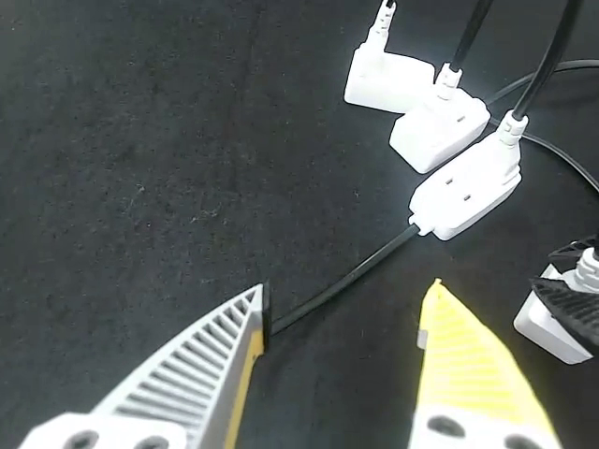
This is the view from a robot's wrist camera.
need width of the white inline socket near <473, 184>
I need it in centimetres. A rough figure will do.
3 cm

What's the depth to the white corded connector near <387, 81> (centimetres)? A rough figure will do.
24 cm

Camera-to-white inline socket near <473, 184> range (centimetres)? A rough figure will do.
21 cm

